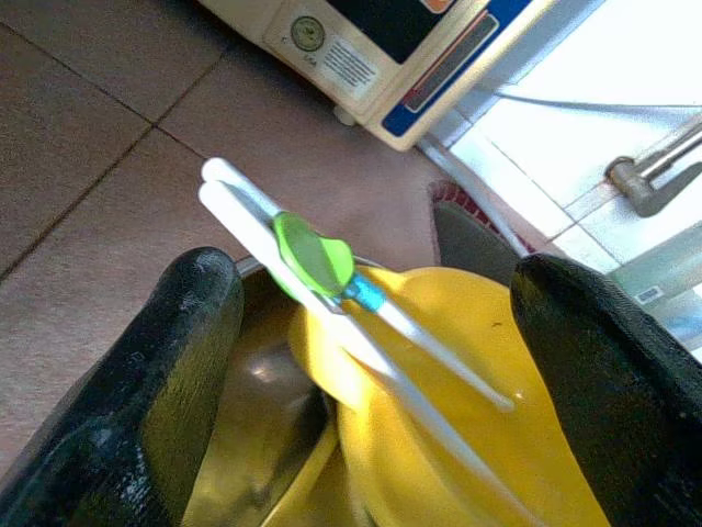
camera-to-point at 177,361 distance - 6.4 centimeters
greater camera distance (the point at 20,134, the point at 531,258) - the point at 20,134
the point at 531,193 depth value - 51.5 centimeters
